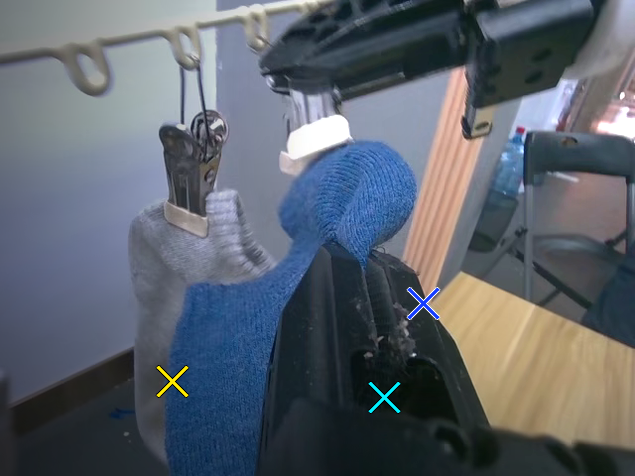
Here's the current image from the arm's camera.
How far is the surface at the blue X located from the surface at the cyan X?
0.8 inches
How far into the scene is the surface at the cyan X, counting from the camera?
2.5 inches
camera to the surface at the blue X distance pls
3.0 inches
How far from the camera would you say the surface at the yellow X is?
3.6 inches
